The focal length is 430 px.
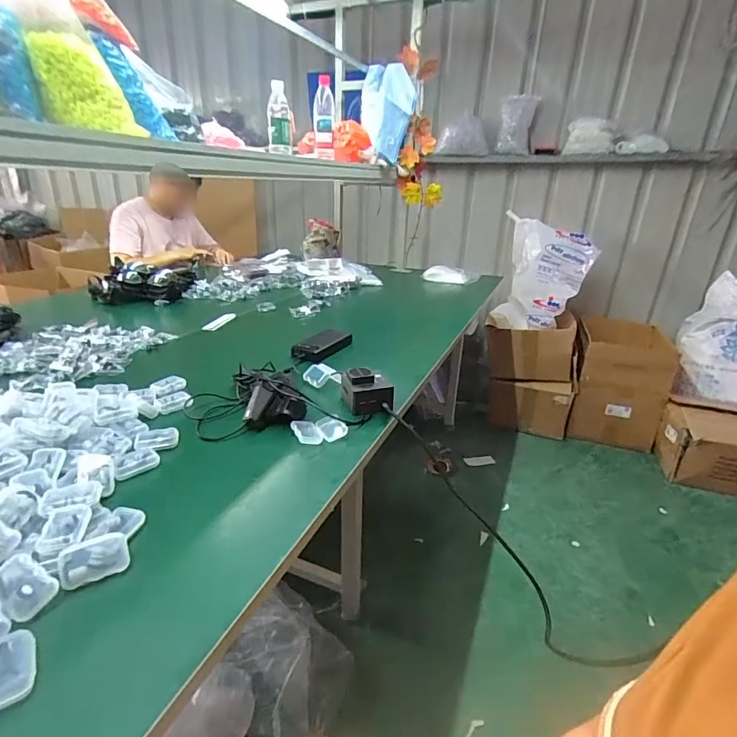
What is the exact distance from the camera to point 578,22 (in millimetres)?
1665

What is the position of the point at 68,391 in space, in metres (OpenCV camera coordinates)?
(-0.457, 0.035, 0.658)

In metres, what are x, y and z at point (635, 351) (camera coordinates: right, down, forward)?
(1.127, -0.074, 1.828)

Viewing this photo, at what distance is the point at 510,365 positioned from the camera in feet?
6.311

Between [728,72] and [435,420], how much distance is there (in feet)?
5.980

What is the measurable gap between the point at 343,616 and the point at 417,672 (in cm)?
21.7

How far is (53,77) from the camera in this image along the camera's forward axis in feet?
2.069

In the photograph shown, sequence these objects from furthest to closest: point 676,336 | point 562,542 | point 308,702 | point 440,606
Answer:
point 676,336
point 562,542
point 440,606
point 308,702

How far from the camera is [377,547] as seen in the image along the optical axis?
1.339m

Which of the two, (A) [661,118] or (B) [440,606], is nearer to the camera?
(B) [440,606]

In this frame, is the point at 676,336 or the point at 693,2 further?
the point at 676,336

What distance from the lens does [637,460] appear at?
1.817 m

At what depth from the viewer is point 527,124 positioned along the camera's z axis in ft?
6.117

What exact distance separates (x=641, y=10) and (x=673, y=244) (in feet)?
3.024

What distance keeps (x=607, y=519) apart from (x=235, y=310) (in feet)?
4.710

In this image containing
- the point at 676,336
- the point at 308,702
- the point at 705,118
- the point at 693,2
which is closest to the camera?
the point at 308,702

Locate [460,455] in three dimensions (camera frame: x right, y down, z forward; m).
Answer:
(0.390, 0.369, 1.843)

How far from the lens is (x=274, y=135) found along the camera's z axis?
46.34 inches

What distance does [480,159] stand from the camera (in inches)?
81.50

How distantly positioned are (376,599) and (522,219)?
1685 millimetres

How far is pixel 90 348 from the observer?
860 mm

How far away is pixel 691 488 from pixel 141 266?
2.100 metres

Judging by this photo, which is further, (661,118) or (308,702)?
(661,118)
